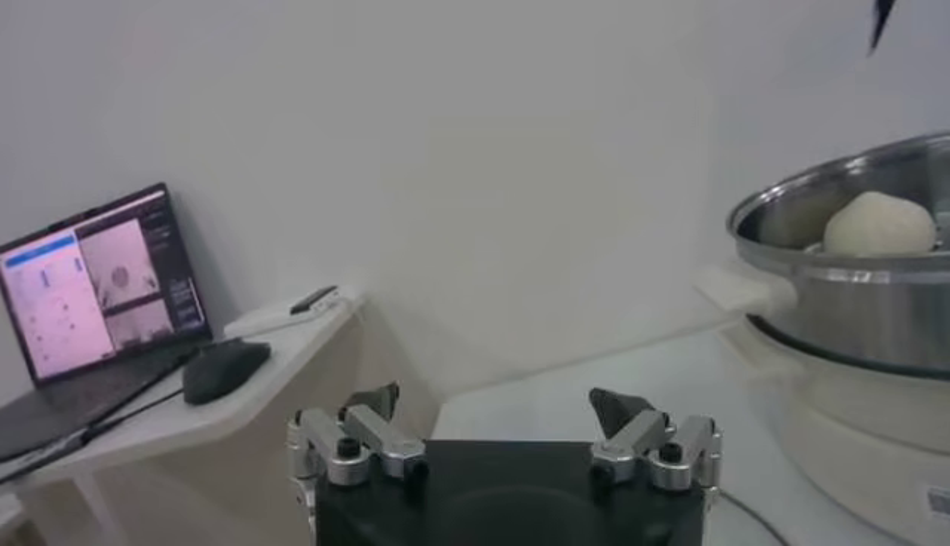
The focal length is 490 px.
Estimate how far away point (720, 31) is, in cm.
59.7
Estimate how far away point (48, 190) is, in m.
0.765
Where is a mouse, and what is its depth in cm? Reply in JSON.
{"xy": [227, 370], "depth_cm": 49.1}
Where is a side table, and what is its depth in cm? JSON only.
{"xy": [141, 422], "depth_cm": 48.6}
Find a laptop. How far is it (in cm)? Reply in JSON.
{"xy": [103, 291], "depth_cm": 76.3}
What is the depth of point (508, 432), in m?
0.622
